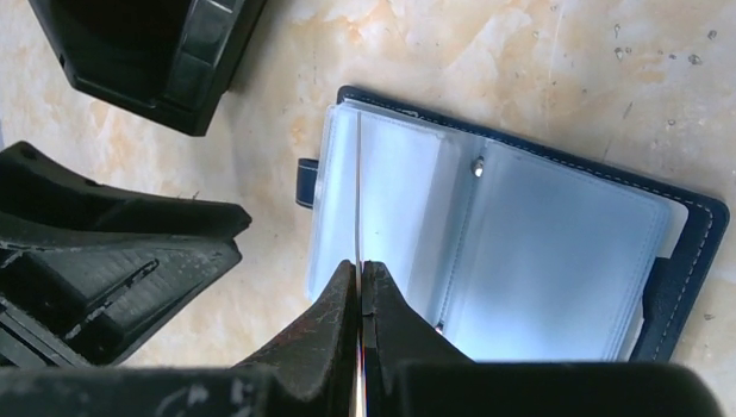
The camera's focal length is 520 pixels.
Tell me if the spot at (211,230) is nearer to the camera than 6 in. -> no
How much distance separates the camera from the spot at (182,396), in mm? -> 33 mm from the camera.
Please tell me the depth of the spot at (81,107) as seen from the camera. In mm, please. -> I'd estimate 464 mm.
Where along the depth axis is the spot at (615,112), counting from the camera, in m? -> The depth is 0.160 m.
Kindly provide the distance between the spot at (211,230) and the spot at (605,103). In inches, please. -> roughly 7.4 in
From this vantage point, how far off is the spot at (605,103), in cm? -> Looks like 16.2 cm.
